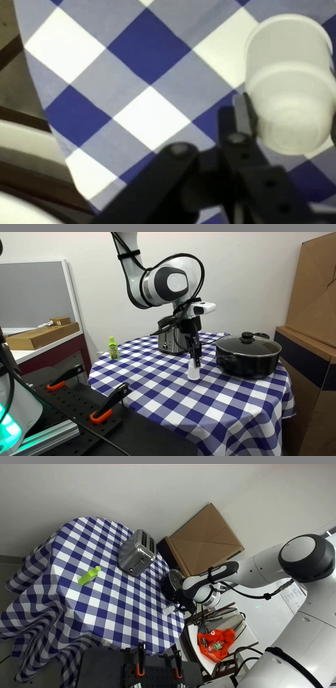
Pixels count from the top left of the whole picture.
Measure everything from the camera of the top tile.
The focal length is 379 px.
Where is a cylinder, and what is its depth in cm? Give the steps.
Pixel: (290, 45)
Opposite edges: (246, 91), (335, 77)
Size in the image = sqrt((335 - 246)^2 + (91 - 77)^2) = 90 px
Actual size: about 3.7 cm
Distance = focal length * actual size / size in the image = 379 * 3.7 / 90 = 15.6 cm
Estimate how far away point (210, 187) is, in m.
0.117
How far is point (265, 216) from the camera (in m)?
0.087
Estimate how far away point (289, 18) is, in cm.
19.4
